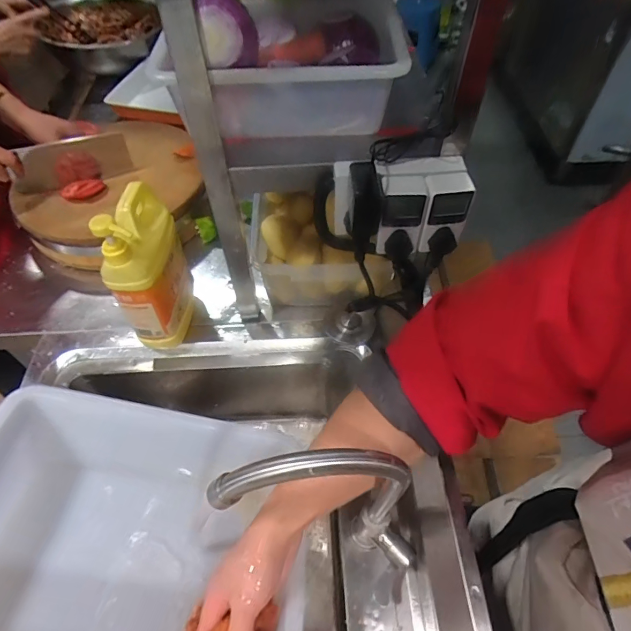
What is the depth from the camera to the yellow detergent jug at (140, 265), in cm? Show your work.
Opposite edges: (126, 185), (177, 345)
Actual size across the view ≈ 24.4 cm
Apparent size = √((177 − 126)² + (345 − 185)²) = 168 px
Focal length ≈ 430 px
Depth = focal length × actual size ÷ apparent size = 430 × 24.4 ÷ 168 = 62.5 cm
